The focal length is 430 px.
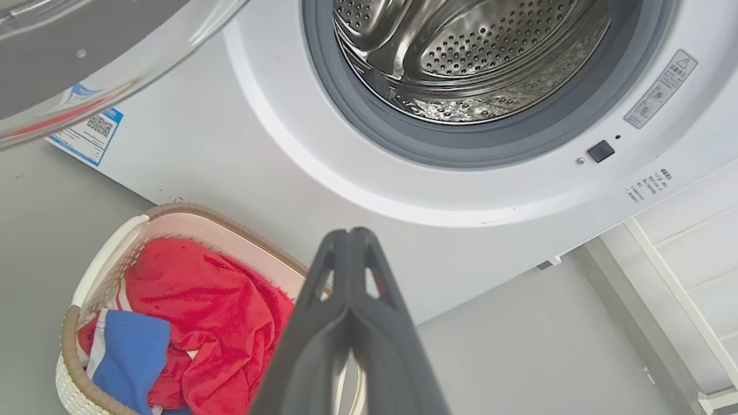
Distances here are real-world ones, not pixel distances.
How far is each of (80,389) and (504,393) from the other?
0.845m

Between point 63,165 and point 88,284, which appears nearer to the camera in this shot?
point 88,284

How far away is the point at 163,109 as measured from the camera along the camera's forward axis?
1.608 ft

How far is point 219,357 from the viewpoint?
1.546ft

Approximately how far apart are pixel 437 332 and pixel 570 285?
0.844m

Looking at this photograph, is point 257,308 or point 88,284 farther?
point 257,308

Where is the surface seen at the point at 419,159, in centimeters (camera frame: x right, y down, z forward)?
(5.9, -5.8, 51.9)

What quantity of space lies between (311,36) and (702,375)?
83.06 inches

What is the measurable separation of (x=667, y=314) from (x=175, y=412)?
2023 millimetres

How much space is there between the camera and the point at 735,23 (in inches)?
14.78

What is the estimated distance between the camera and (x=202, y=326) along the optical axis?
492 millimetres

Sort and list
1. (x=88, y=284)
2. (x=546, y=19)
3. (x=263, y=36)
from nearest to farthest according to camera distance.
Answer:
1. (x=88, y=284)
2. (x=263, y=36)
3. (x=546, y=19)

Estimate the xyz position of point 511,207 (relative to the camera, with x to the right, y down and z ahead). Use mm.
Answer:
(179, 0, 546)

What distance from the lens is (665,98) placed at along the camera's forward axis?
0.436m

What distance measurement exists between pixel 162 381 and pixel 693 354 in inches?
81.91

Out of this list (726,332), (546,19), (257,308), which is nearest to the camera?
(257,308)

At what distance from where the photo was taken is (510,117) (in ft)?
1.679

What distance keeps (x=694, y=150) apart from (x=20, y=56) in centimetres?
58.3

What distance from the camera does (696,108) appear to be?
42.7 centimetres

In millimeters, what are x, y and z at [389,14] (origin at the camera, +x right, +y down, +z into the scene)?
(34, -341, 768)

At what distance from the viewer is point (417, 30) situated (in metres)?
0.791

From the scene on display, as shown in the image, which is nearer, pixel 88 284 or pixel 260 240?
pixel 88 284

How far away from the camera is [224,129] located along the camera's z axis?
1.631 ft
